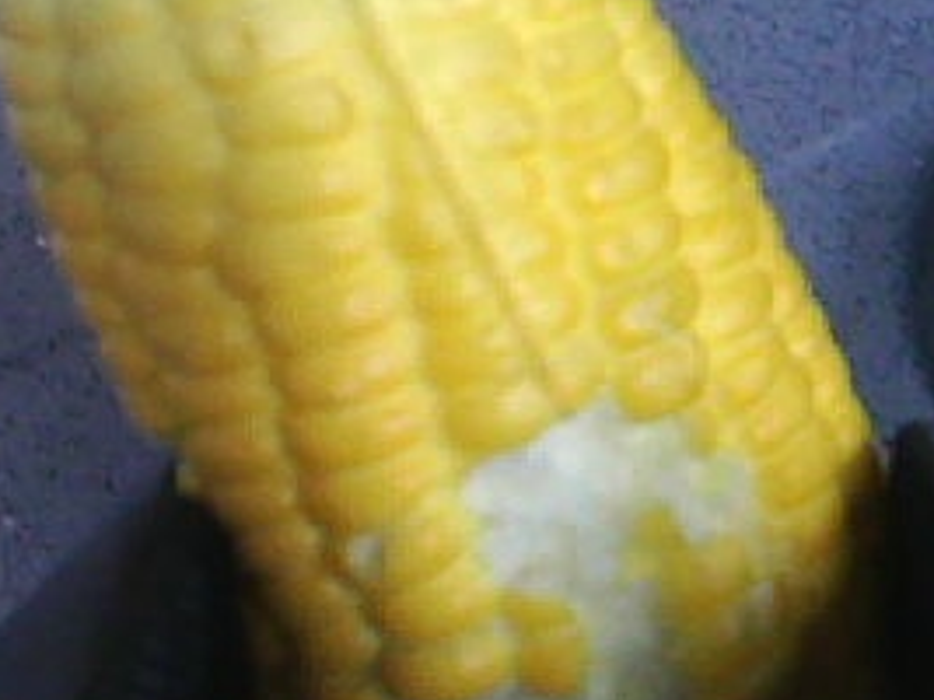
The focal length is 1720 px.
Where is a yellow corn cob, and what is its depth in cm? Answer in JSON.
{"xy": [421, 250], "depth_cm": 9.2}
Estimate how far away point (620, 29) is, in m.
0.103
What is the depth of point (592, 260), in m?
0.097
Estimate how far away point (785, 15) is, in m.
0.566
